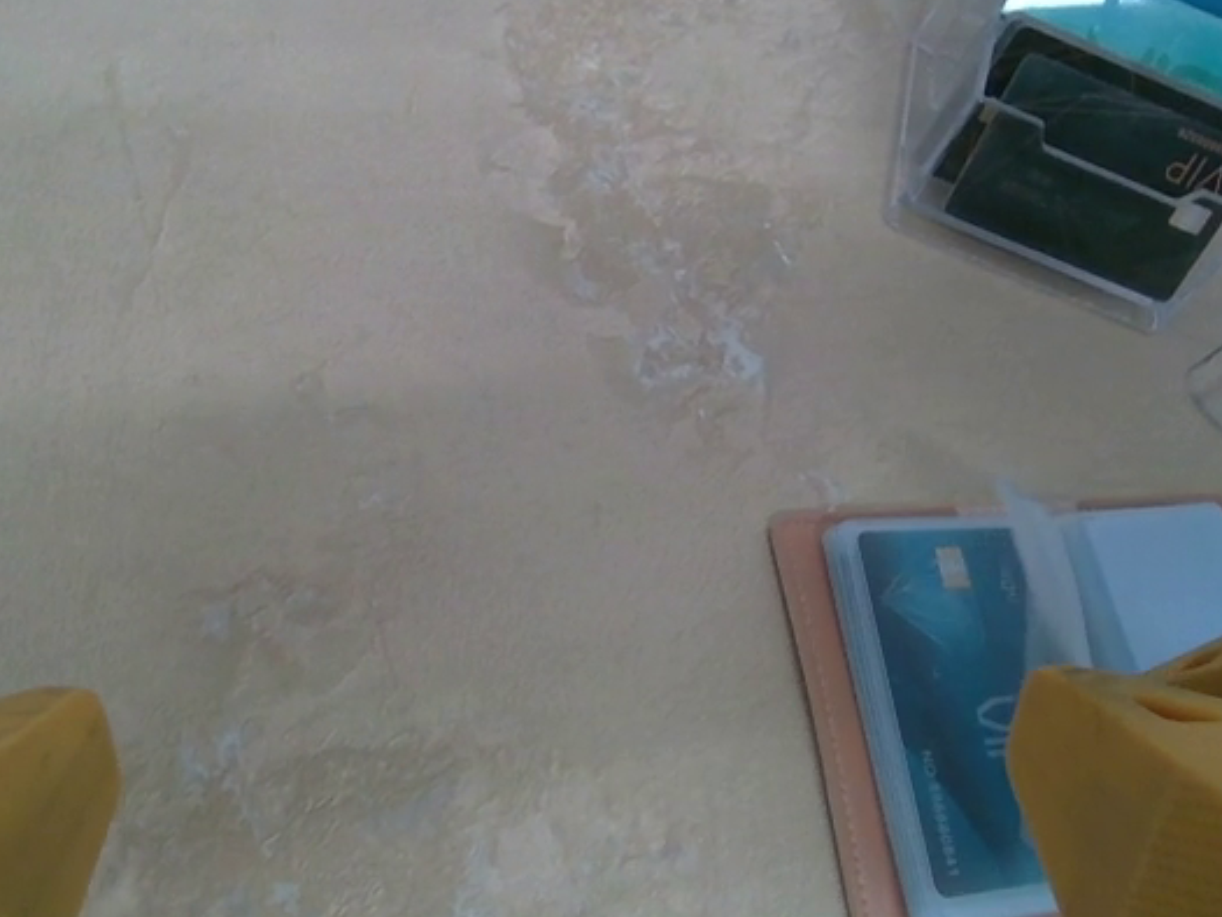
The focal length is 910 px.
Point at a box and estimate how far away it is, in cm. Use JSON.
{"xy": [1137, 275], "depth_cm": 30.4}
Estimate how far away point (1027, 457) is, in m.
0.278
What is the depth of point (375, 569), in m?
0.220
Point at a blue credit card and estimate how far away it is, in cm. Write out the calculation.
Location: (943, 583)
Edge pixels: (935, 530), (1000, 889)
Size in the image = √((1000 - 935)² + (889 - 530)²) = 365 px
Physical size ≈ 8.8 cm
Distance from the camera = focal length × physical size / size in the image = 910 × 8.8 / 365 = 21.9 cm
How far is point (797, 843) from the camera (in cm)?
21.5
